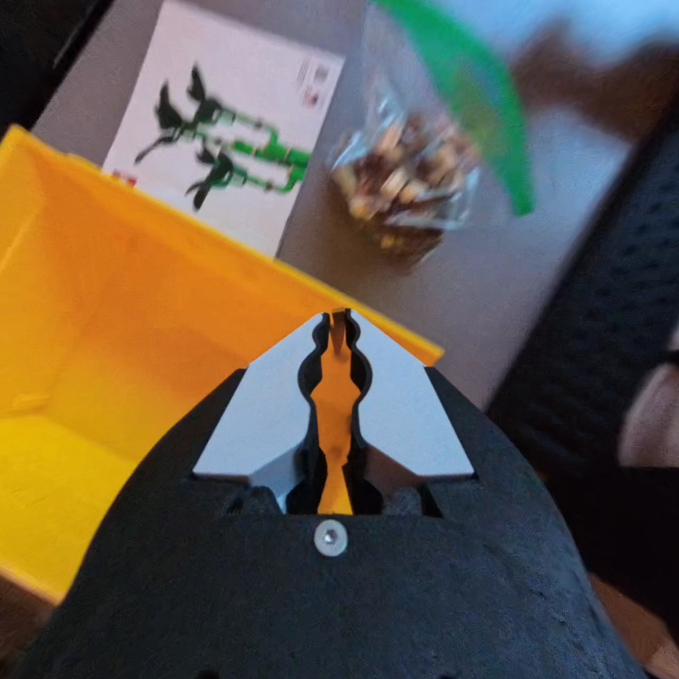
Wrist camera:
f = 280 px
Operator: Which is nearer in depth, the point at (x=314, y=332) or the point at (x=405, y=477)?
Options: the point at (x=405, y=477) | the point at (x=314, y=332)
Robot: the point at (x=405, y=477)
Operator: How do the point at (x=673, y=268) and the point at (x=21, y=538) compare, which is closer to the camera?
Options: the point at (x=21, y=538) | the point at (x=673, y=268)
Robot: the point at (x=21, y=538)
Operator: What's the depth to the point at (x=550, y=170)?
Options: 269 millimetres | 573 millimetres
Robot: 269 millimetres
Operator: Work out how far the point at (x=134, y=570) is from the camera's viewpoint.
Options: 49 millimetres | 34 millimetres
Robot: 49 millimetres
